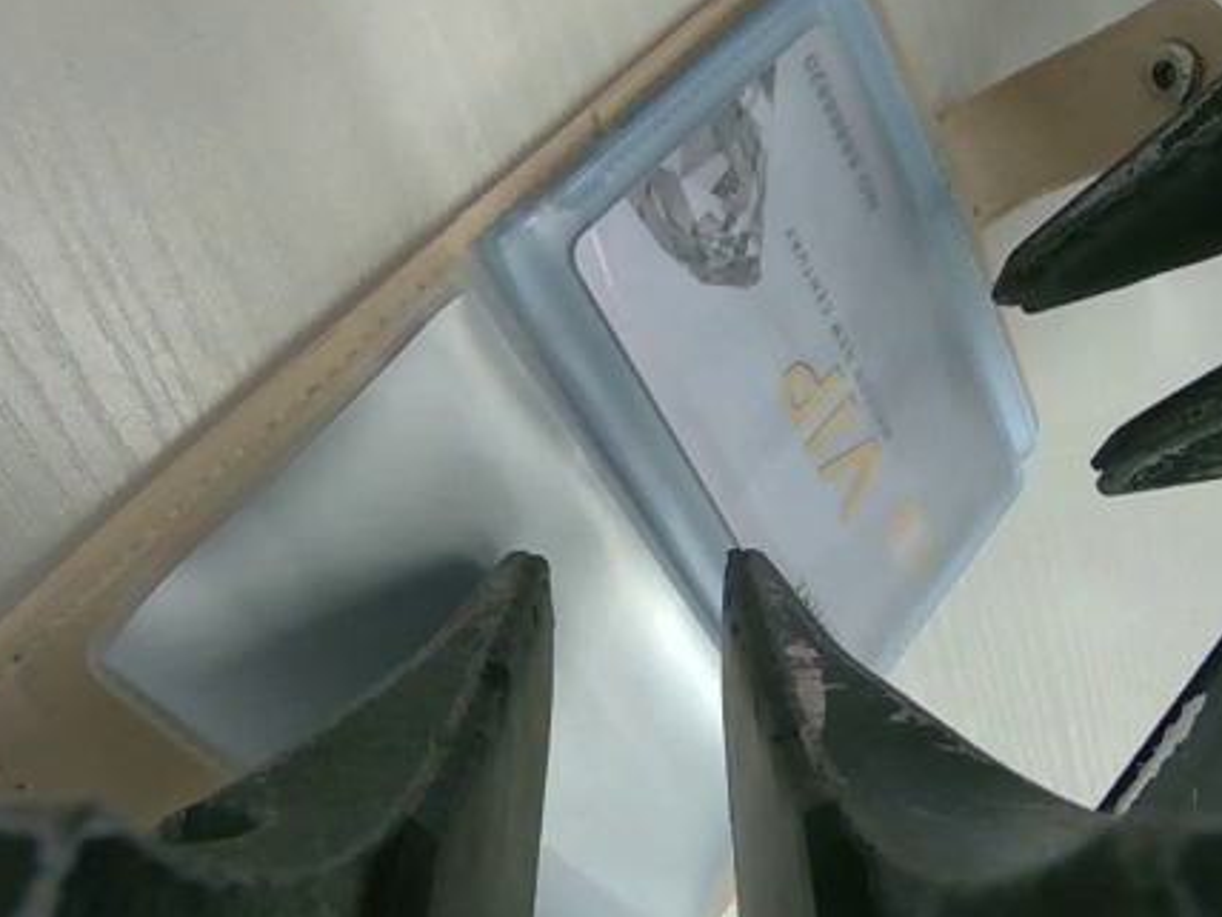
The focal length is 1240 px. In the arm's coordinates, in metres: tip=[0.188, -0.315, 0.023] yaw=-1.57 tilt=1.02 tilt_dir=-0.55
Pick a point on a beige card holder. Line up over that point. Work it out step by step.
Beige card holder: pixel (38, 735)
Spot straight below the gripper: (583, 569)
Gap right in the image ≈ -0.064 m
Gap up in the image ≈ -0.009 m
Image right, in the arm's axes = (cos(yaw), sin(yaw)) = (cos(-1.57), sin(-1.57)) = (0.001, -1.000)
Image up, in the arm's axes = (-sin(yaw), cos(yaw)) = (1.000, 0.001)
Move = gap right * image right + gap up * image up = -0.064 * (0.001, -1.000) + (-0.009) * (1.000, 0.001) = (-0.009, 0.064) m
New position = tip + move = (0.188, -0.315) + (-0.009, 0.064) = (0.179, -0.251) m
Length of the move = sqrt((-0.009)^2 + 0.064^2) = 0.065 m
Lined up before moving (within 0.02 m)? 0.065 >= 0.02, so no
